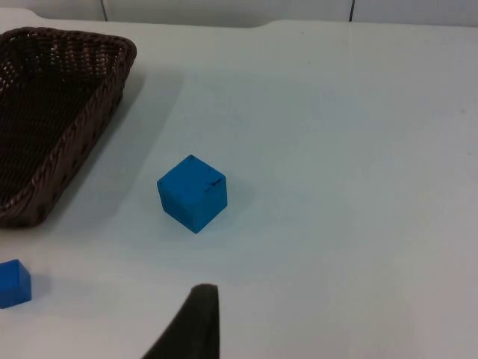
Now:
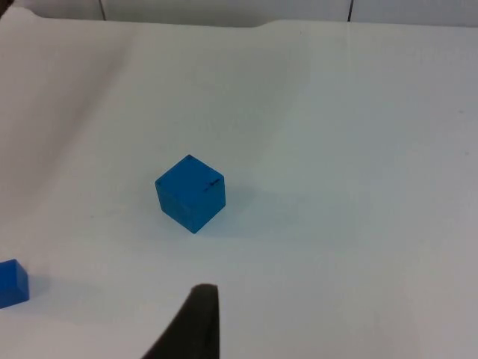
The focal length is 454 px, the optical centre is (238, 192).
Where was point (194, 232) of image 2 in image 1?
[196, 232]
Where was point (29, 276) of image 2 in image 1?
[31, 276]
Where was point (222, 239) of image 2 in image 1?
[224, 239]
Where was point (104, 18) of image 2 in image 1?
[106, 19]
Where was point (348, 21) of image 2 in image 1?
[349, 21]
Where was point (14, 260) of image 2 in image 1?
[17, 260]
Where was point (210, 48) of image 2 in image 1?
[212, 49]
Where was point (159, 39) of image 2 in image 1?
[160, 39]
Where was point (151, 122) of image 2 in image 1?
[153, 122]
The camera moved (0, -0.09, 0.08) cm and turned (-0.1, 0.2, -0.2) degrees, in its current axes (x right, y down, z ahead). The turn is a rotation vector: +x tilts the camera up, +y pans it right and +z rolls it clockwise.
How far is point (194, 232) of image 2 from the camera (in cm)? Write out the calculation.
Same point in image 1: (196, 232)
Lens distortion: small
With the camera's turn undone = (196, 232) rotated by (0.1, -0.2, 0.2) degrees = (194, 231)
Disparity in y = 231 - 232 = -1 px, too small to triangulate
Depth ~ 46.7 cm
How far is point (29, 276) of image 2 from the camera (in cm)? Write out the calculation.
Same point in image 1: (31, 276)
Lens distortion: small
With the camera's turn undone = (31, 276) rotated by (0.1, -0.2, 0.2) degrees = (29, 275)
Disparity in y = 275 - 276 = -1 px, too small to triangulate
Depth ~ 43.9 cm
